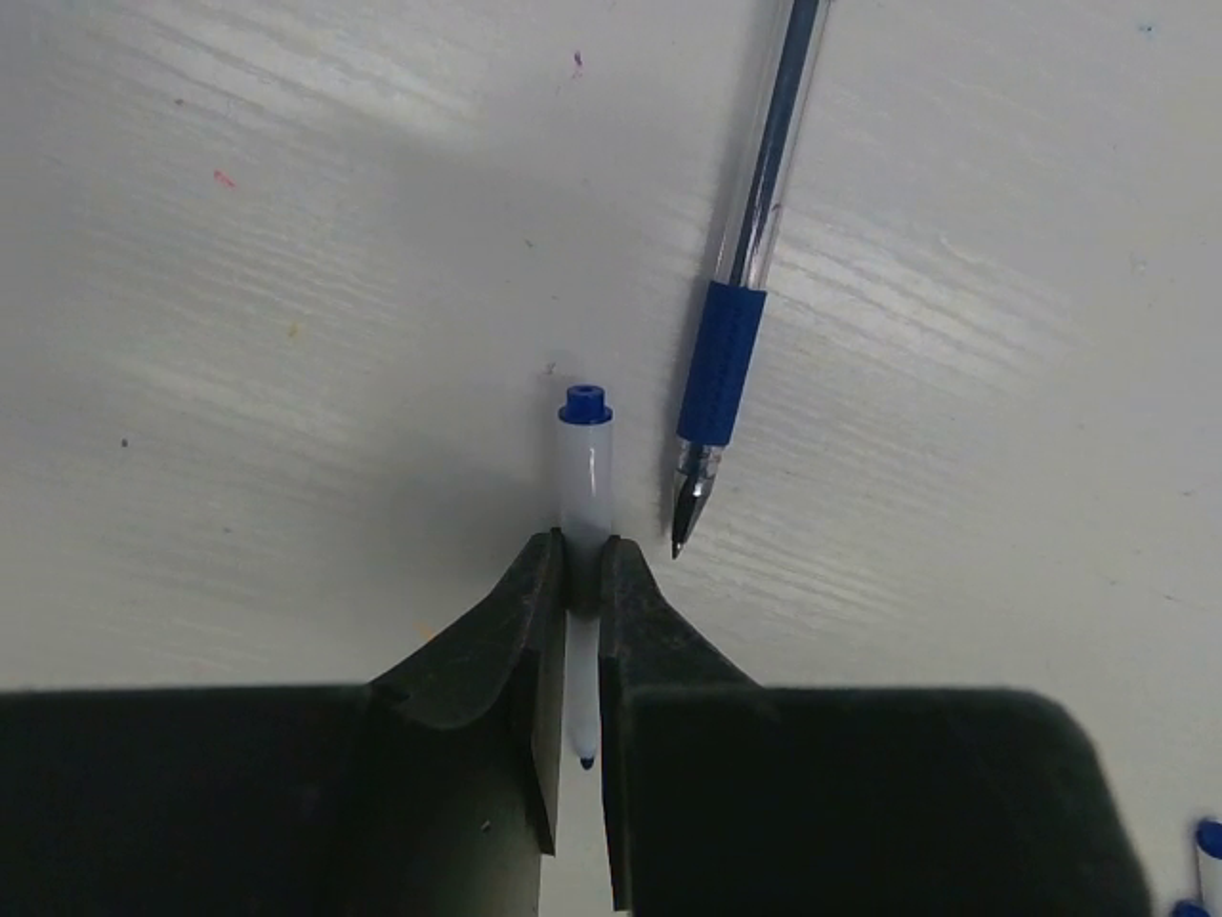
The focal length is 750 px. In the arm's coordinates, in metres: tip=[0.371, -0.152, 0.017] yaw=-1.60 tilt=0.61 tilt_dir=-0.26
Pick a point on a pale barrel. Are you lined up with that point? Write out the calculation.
Pale barrel: pixel (587, 469)
Spot straight below the gripper: (585, 546)
Offset right in the picture ≈ -0.001 m
Offset up in the picture ≈ 0.018 m
Picture right, in the arm's axes = (cos(yaw), sin(yaw)) = (cos(-1.60), sin(-1.60)) = (-0.029, -1.000)
Picture up, in the arm's axes = (-sin(yaw), cos(yaw)) = (1.000, -0.029)
Move = offset right × picture right + offset up × picture up = -0.001 × (-0.029, -1.000) + 0.018 × (1.000, -0.029) = (0.018, 0.000) m
Target = tip + move = (0.371, -0.152) + (0.018, 0.000) = (0.389, -0.152) m
Distance to move = √(0.018² + 0.000²) = 0.018 m
Lined up (within 0.02 m)? 0.018 < 0.02, so yes
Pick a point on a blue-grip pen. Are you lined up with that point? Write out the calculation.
Blue-grip pen: pixel (730, 352)
Spot straight below the gripper: (585, 546)
Offset right in the picture ≈ 0.026 m
Offset up in the picture ≈ 0.040 m
Picture right, in the arm's axes = (cos(yaw), sin(yaw)) = (cos(-1.60), sin(-1.60)) = (-0.029, -1.000)
Picture up, in the arm's axes = (-sin(yaw), cos(yaw)) = (1.000, -0.029)
Move = offset right × picture right + offset up × picture up = 0.026 × (-0.029, -1.000) + 0.040 × (1.000, -0.029) = (0.039, -0.027) m
Target = tip + move = (0.371, -0.152) + (0.039, -0.027) = (0.410, -0.179) m
Distance to move = √(0.039² + (-0.027)²) = 0.047 m
Lined up (within 0.02 m)? 0.047 ≥ 0.02, so no
